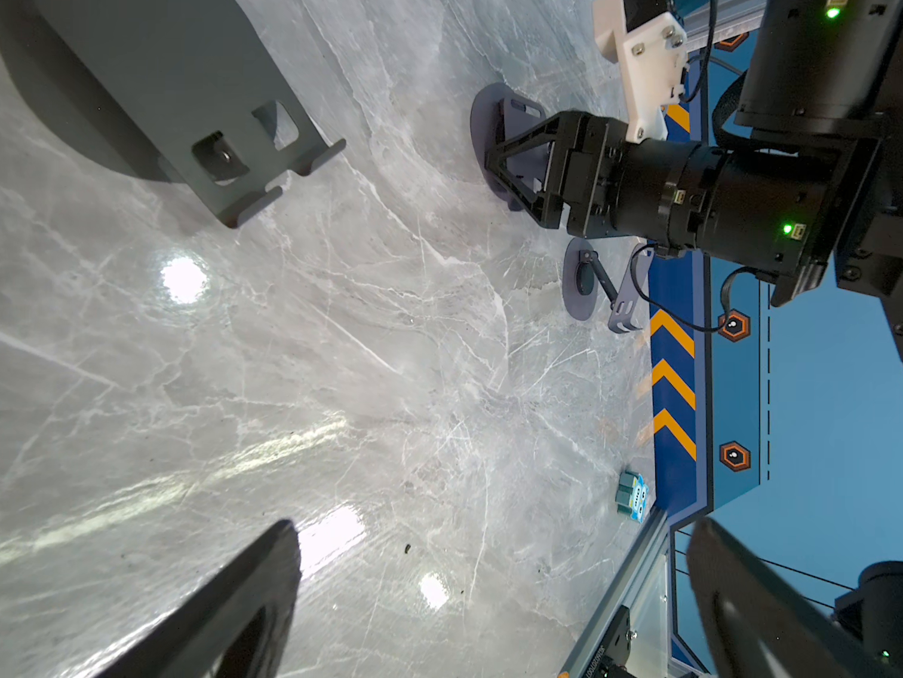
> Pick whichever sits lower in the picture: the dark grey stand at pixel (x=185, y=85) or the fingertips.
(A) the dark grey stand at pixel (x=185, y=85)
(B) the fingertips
B
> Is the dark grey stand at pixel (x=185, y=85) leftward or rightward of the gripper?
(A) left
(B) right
A
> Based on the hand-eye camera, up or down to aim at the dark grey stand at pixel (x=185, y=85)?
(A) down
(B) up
B
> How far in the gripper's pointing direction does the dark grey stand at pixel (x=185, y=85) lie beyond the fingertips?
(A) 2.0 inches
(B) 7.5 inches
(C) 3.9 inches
C
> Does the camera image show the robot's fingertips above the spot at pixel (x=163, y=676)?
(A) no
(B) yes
B
